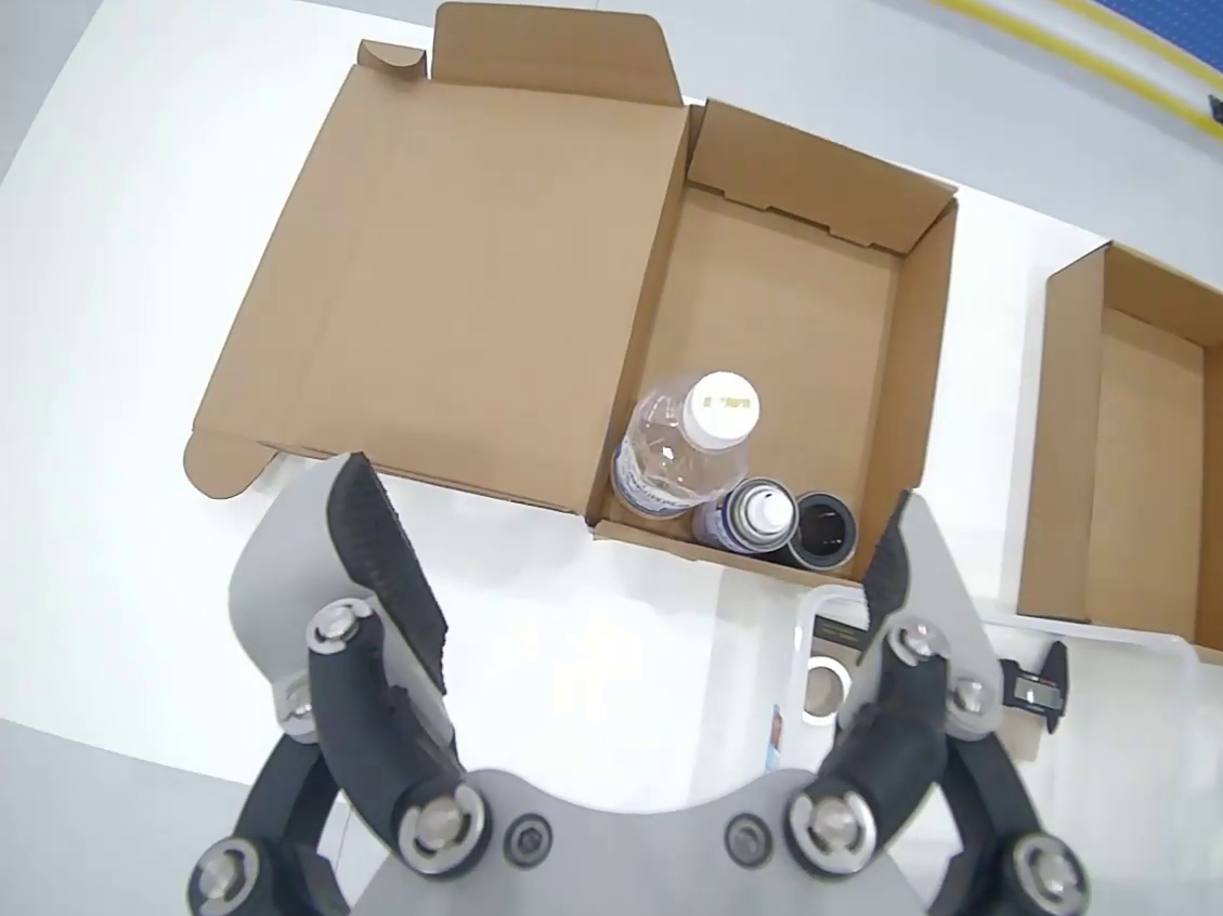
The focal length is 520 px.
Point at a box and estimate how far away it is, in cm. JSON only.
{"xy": [512, 238], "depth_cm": 35.5}
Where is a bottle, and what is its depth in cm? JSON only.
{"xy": [652, 472], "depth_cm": 27.6}
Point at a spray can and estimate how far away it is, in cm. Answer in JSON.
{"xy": [758, 517], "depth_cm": 29.9}
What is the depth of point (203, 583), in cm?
33.9
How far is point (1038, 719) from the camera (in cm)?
40.8
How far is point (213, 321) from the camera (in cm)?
36.2
